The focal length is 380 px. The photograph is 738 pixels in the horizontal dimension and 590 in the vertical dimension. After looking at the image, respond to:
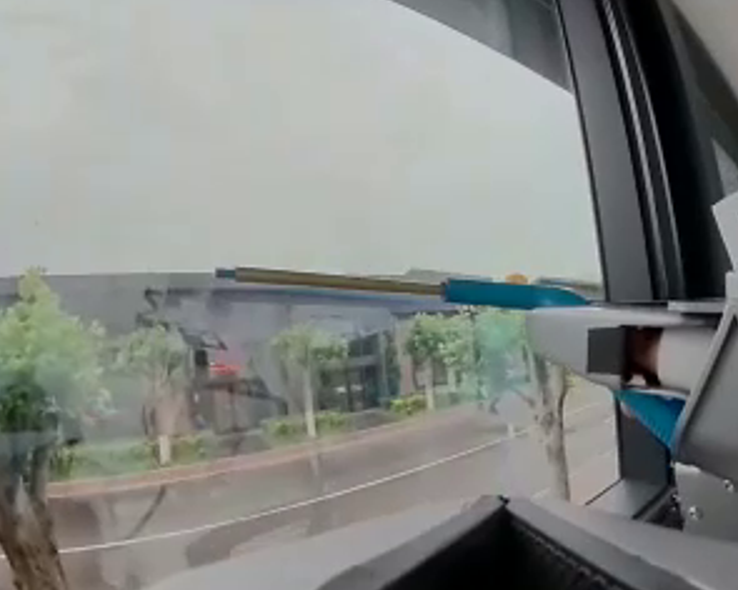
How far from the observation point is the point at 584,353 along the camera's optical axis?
13.3cm

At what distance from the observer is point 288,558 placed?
0.250 feet

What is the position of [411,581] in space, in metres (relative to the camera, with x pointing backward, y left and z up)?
(-0.065, -0.005, -0.058)

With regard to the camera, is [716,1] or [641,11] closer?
[641,11]

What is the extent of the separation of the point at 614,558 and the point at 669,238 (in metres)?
0.344

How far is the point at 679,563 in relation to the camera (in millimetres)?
47

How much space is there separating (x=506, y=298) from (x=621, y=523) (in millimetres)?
152

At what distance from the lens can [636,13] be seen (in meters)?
0.317

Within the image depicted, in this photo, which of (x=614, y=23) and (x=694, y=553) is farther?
(x=614, y=23)

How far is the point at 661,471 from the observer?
0.269 metres

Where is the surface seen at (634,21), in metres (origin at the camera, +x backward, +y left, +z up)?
(-0.314, -0.278, 0.334)

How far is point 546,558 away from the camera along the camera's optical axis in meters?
0.069

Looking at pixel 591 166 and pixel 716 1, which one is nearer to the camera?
pixel 591 166

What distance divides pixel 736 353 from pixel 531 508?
7.0 centimetres

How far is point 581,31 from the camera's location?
0.359 meters

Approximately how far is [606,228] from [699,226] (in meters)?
0.098

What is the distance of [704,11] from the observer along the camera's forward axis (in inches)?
19.55
